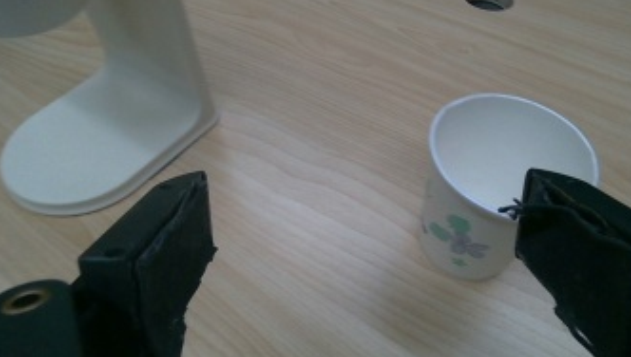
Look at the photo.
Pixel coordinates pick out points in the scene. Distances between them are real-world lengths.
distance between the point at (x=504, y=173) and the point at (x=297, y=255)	12 cm
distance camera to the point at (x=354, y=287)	23 cm
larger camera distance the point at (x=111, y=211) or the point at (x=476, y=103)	the point at (x=111, y=211)
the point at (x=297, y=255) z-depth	24 cm
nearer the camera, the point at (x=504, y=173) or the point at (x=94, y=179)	the point at (x=504, y=173)
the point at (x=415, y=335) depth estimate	21 cm
